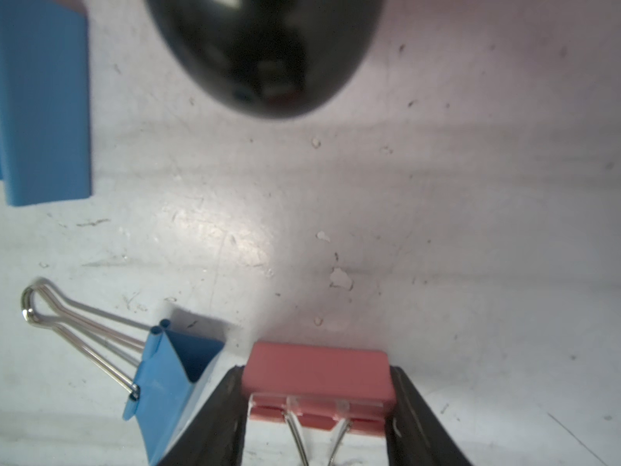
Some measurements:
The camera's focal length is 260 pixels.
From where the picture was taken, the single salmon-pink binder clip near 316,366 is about 8.9 cm away.
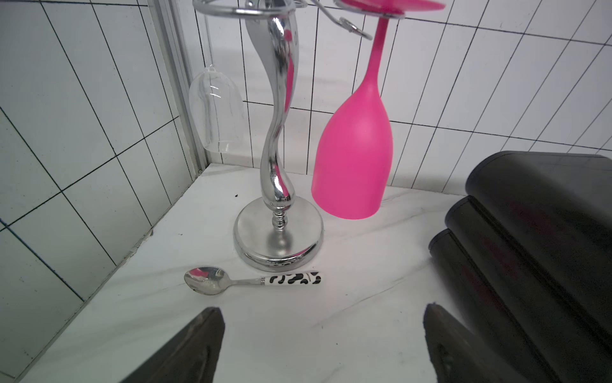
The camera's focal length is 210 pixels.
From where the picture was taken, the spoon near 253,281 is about 29.6 cm away.
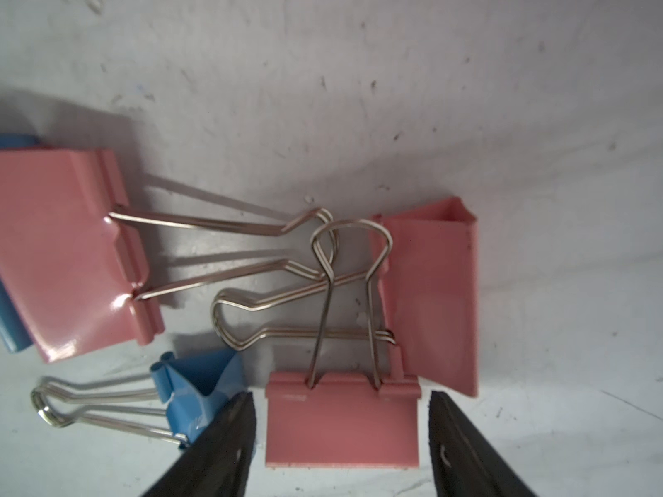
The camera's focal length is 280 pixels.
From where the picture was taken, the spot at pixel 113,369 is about 10.1 cm away.
